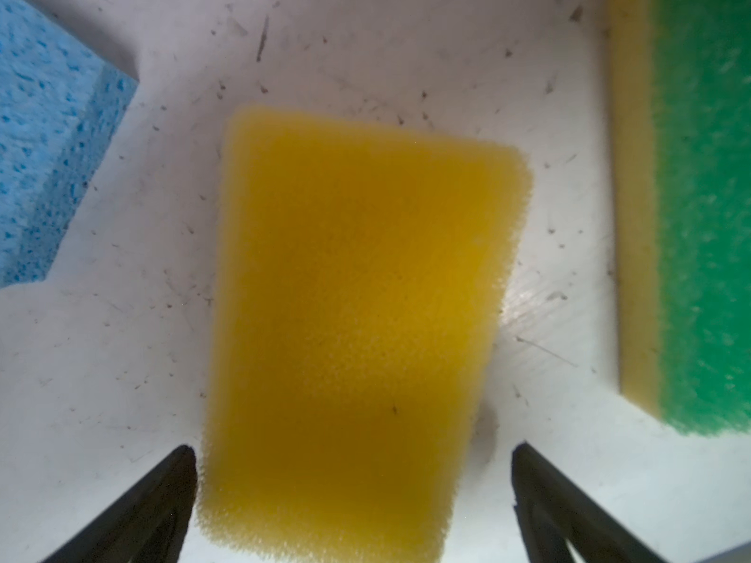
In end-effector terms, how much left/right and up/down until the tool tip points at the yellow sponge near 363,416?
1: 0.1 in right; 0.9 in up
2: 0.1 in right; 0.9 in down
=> 1: 0.1 in right; 0.9 in up
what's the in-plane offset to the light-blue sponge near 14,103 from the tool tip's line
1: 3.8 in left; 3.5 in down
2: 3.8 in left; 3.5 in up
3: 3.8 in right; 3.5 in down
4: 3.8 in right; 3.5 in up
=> 2: 3.8 in left; 3.5 in up
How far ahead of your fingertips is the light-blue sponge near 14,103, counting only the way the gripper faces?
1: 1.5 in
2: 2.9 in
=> 1: 1.5 in
